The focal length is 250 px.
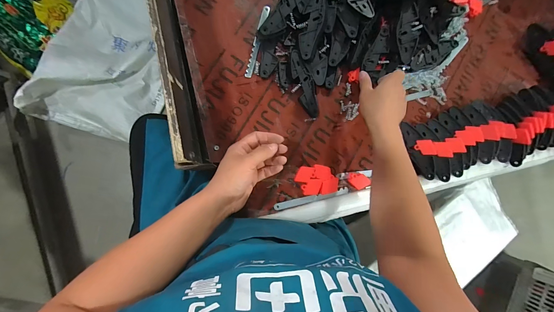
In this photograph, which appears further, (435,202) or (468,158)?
(435,202)

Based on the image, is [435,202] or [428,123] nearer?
[428,123]

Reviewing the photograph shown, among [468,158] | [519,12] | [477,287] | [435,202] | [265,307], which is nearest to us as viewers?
[265,307]

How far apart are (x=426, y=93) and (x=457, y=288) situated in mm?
389

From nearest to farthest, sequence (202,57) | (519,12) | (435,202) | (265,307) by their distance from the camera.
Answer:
(265,307) → (202,57) → (519,12) → (435,202)

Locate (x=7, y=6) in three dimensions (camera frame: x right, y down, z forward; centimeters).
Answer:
(-105.0, -58.3, 95.9)

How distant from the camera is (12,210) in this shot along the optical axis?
42.79 inches

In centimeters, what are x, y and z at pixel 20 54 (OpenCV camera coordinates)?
(-103.2, -40.9, 99.1)

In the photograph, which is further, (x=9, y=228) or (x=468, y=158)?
(x=9, y=228)

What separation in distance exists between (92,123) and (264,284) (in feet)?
3.803

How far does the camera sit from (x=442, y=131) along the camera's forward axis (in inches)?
20.14

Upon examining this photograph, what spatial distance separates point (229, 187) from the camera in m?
0.321

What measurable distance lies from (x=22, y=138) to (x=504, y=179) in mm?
2475

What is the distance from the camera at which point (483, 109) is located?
0.524 meters

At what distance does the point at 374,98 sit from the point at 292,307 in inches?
13.40

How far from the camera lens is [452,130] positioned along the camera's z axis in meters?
0.506

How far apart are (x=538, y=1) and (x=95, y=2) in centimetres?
146.9

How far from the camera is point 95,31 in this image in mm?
1047

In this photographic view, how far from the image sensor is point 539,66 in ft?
1.890

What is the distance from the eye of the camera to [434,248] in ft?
1.061

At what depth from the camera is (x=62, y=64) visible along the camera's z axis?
0.974 m

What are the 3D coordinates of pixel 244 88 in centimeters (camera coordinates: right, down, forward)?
(-6.2, -12.9, 47.1)

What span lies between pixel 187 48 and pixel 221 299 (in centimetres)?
42.9
